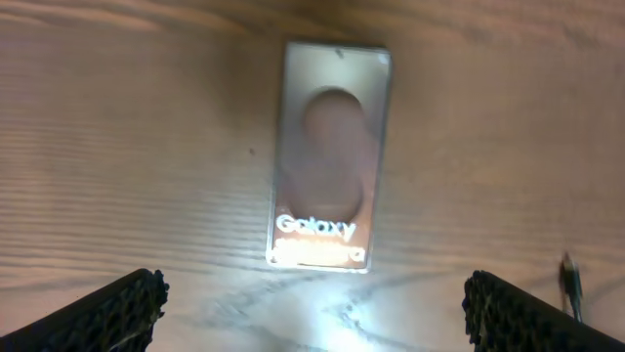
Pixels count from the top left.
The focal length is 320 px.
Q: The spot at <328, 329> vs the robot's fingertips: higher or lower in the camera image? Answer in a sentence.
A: In the camera image, the spot at <328, 329> appears lower than the robot's fingertips.
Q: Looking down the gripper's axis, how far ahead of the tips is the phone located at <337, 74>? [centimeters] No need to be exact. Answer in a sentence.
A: Along the tool axis, the phone located at <337, 74> sits beyond the tool tip by 16 centimeters.
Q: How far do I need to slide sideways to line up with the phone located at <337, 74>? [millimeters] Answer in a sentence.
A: Measured left/right from the fingertips, the phone located at <337, 74> sits 16 millimeters right.
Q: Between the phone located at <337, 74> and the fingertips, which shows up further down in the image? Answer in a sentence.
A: In the image, the fingertips appear further down.
